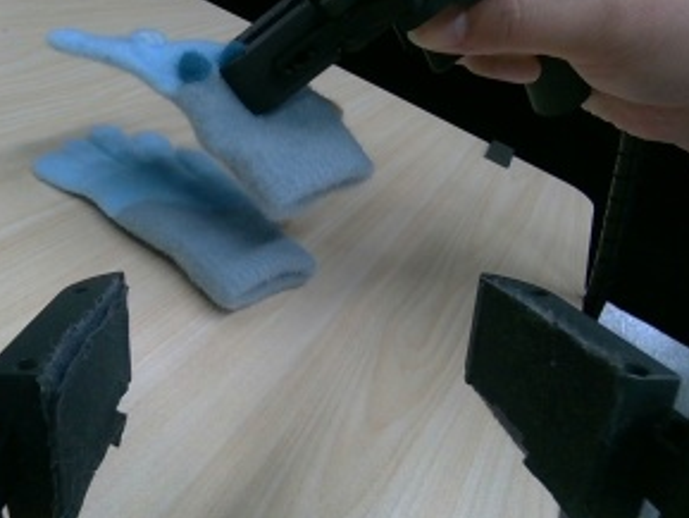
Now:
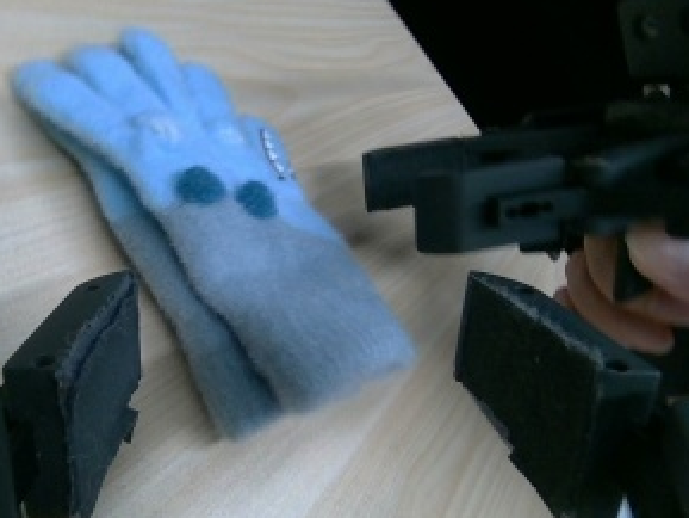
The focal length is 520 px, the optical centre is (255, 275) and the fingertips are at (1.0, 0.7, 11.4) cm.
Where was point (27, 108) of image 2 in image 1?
[46, 181]
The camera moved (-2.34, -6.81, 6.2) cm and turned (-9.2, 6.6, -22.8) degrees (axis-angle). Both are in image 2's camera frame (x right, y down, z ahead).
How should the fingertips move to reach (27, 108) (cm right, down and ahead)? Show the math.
In image 1: (46, 181)
Lens distortion: small
Corrected for the turn = (46, 181) rotated by (9.2, -6.6, 22.8) degrees = (37, -10)
Parallax in y = -10 - 108 = -118 px
Pixels from centre = -10 - 275 = -285 px
Depth = (focal length · move down - pixels from centre · move ahead) / parallax = (520 · (-6.81) - (-285) · 6.2) / (-118) = (-3541.2 - (-1767)) / (-118) = -1774.2 / (-118) = 15.0 cm
Right of the camera = (x - centre x) · depth / focal length = (27 - 255) · 15.0 / 520 = -6.6 cm
Down from the camera = (y - centre y) · depth / focal length = (108 - 275) · 15.0 / 520 = -4.8 cm
From the fingertips = (right, down, depth) - fingertips = (-6.6, -4.8, 15.0) - (1.0, 0.7, 11.4) = (-7.6, -5.5, 3.6) cm
Is that point where the fingertips would close? no
